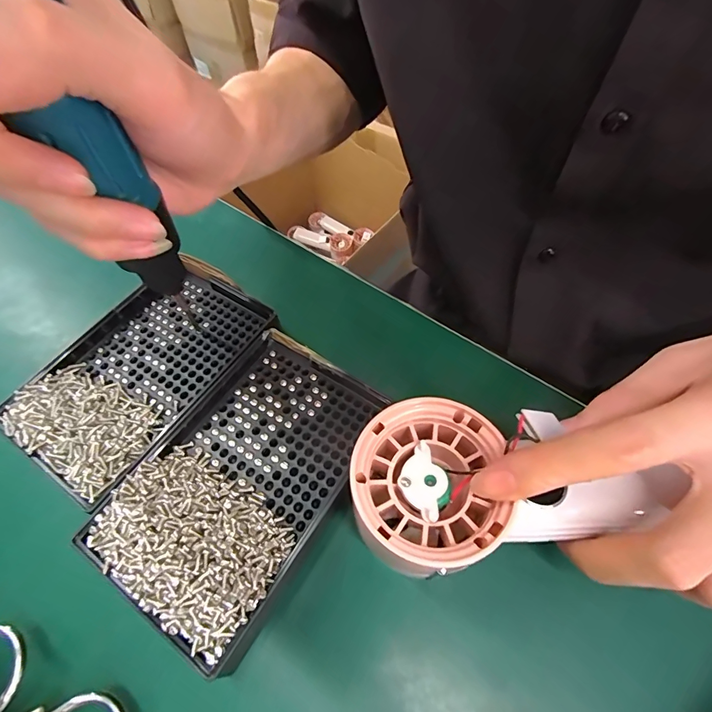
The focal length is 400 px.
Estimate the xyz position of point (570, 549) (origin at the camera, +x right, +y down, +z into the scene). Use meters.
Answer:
(0.088, 0.079, 0.165)

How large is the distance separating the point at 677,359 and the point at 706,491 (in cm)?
6.1

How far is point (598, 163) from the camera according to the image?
20.2cm

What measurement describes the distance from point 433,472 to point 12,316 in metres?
0.30

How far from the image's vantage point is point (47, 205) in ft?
0.43

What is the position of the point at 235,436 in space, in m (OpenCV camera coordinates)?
(-0.062, 0.042, 0.209)

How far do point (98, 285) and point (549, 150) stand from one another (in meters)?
0.30

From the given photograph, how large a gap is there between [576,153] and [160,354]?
248mm

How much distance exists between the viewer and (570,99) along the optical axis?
0.18 m

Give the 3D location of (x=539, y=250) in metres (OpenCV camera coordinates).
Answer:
(0.116, -0.067, 0.256)

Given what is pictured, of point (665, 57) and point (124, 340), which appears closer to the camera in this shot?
point (665, 57)

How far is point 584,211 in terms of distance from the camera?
22.7cm

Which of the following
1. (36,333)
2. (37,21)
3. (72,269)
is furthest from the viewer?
(72,269)

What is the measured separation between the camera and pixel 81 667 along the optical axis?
181mm

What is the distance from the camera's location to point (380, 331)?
11.22 inches

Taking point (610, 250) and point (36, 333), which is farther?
point (36, 333)

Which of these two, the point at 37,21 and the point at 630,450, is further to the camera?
the point at 630,450

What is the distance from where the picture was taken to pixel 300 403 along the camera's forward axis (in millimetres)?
218

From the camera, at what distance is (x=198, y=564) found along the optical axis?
165 mm

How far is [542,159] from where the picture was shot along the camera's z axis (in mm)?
210

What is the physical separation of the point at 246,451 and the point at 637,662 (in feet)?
0.69

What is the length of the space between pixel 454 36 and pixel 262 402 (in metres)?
0.21

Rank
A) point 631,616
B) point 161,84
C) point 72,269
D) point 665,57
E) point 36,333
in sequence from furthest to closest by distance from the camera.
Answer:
point 72,269 > point 36,333 > point 631,616 > point 665,57 > point 161,84
